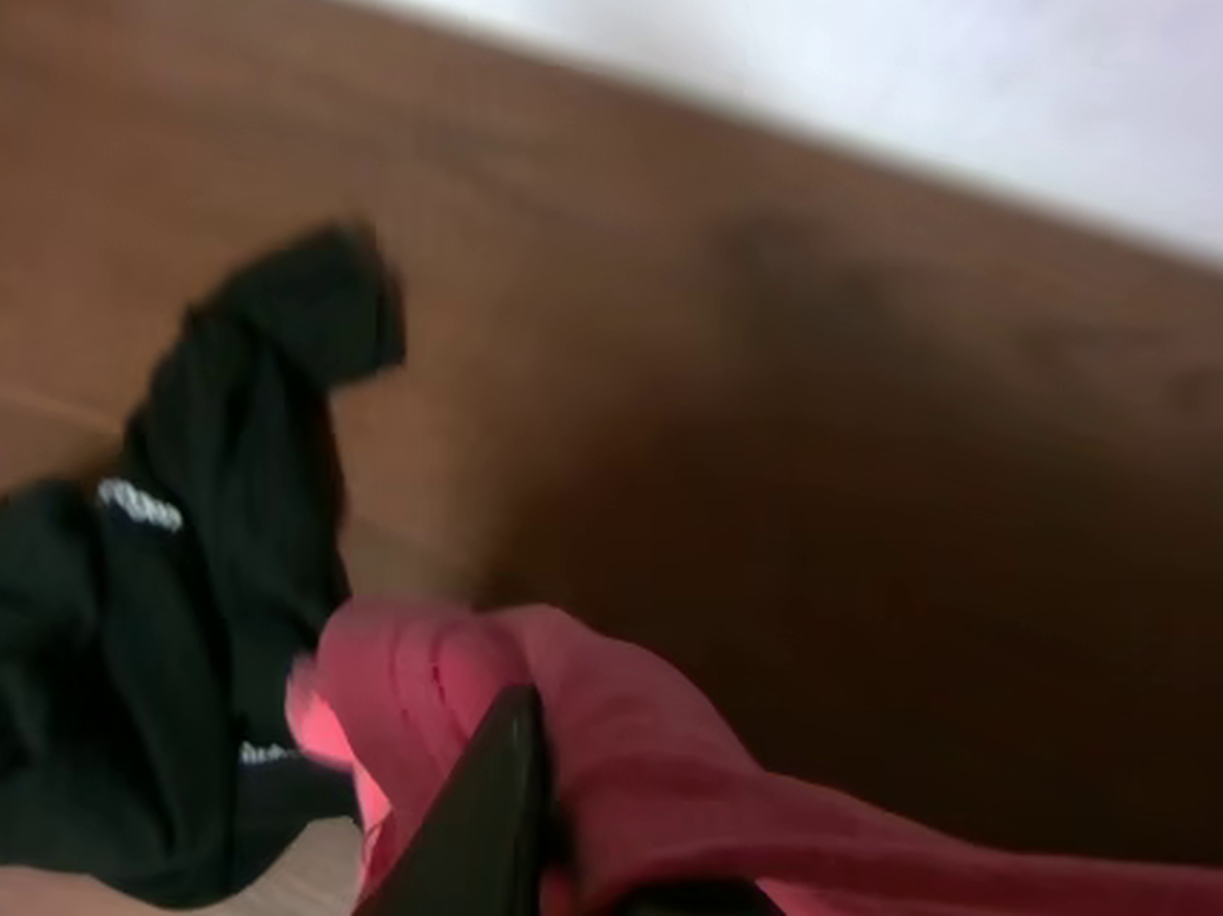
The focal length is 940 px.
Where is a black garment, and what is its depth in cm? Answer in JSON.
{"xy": [27, 667], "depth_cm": 39.9}
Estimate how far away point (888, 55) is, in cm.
54.5
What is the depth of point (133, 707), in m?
0.422
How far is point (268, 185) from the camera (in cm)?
58.8
